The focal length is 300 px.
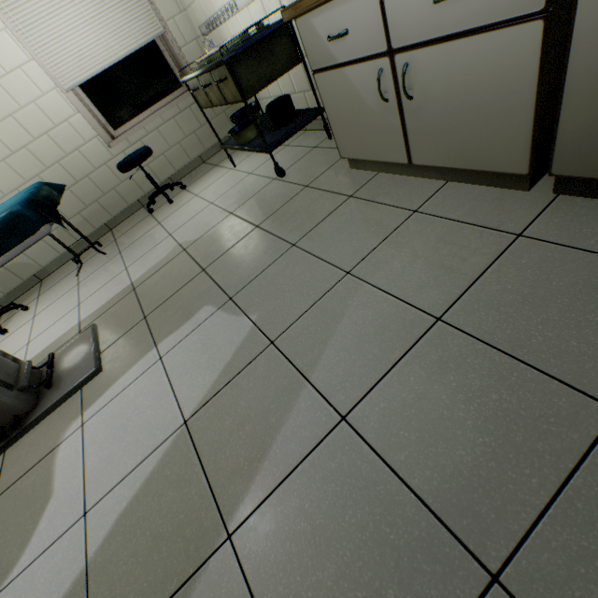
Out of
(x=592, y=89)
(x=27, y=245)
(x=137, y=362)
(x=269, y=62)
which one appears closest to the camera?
(x=592, y=89)

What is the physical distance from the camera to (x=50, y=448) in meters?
1.55

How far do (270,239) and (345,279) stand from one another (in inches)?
29.6

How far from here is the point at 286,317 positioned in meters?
1.45

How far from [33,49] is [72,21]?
47 centimetres

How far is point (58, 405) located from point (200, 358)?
3.24 feet

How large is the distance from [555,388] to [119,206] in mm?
4443

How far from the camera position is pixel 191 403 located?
1.35m

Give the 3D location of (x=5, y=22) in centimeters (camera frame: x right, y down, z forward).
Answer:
(-267, -251, 272)

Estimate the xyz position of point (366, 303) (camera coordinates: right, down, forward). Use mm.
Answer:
(294, 18, 1299)

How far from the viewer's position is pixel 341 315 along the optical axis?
1.31 meters

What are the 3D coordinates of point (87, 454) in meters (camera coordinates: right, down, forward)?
(-1.00, 0.73, 1.41)

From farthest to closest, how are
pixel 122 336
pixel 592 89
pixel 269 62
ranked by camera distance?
pixel 269 62 → pixel 122 336 → pixel 592 89

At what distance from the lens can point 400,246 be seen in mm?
1441

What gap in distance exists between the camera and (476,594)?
0.65m

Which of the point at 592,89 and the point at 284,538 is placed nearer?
the point at 284,538

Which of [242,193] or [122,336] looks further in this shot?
[242,193]

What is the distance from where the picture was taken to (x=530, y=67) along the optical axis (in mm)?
1001

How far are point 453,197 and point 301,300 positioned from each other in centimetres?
93

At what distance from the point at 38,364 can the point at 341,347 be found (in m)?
2.35

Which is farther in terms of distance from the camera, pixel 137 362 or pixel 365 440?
pixel 137 362

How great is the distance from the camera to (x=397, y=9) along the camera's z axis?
1.18 meters

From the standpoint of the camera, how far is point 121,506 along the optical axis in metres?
1.15
